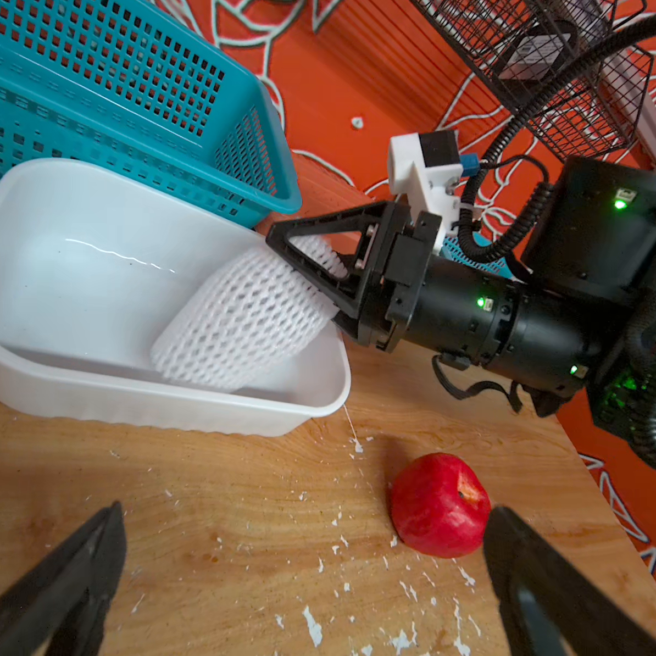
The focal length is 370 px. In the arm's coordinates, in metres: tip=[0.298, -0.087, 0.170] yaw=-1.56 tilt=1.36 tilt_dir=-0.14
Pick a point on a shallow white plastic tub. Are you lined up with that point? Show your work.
Shallow white plastic tub: at (139, 402)
Where the gripper would land if it went straight down: (131, 635)
Offset right in the image ≈ -0.039 m, after correcting for the viewing angle (in raw pixels, the point is right of the landing spot)
Offset up in the image ≈ 0.082 m
Image right, in the arm's axes = (cos(yaw), sin(yaw)) = (cos(-1.56), sin(-1.56)) = (0.011, -1.000)
Image up, in the arm's axes = (-sin(yaw), cos(yaw)) = (1.000, 0.011)
Move = offset right × image right + offset up × image up = -0.039 × (0.011, -1.000) + 0.082 × (1.000, 0.011) = (0.082, 0.040) m
New position = tip + move = (0.298, -0.087) + (0.082, 0.040) = (0.380, -0.047) m
Distance to move = √(0.082² + 0.040²) = 0.091 m
Lined up (within 0.02 m)? 0.091 ≥ 0.02, so no
